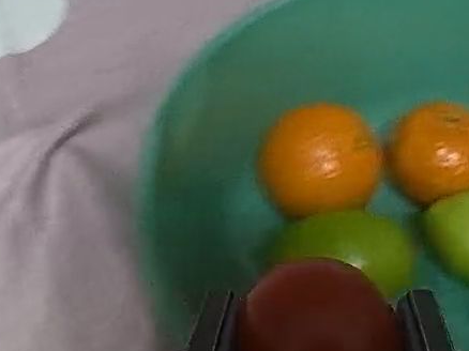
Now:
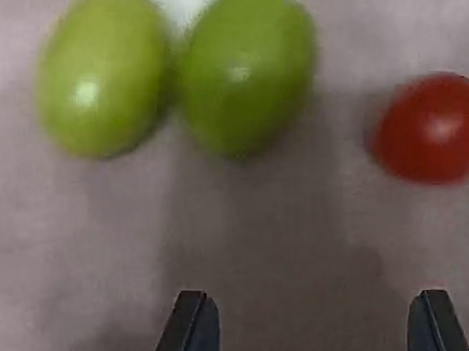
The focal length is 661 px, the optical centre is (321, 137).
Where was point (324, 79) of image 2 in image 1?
out of view
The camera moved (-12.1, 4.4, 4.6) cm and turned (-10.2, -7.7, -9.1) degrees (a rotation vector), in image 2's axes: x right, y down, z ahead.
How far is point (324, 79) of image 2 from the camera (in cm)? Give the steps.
Match in image 1: out of view, so can't triangulate
Depth by eye ~ 18.6 cm
